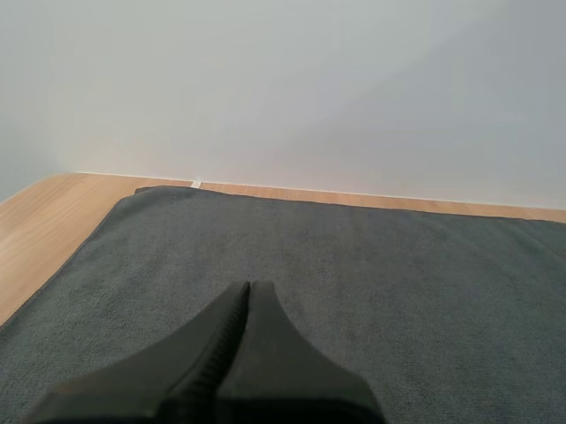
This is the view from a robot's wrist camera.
The camera sees the towel at (x=371, y=283) at a depth of 32.9 centimeters.
The estimated depth of pixel (x=24, y=298) from the camera is 28.9 centimeters.
Seen from the camera, of pixel (x=151, y=233) and pixel (x=441, y=151) the further one is pixel (x=441, y=151).
Between the white panel at (x=283, y=79) and pixel (x=283, y=267), the lens is nearest to pixel (x=283, y=267).
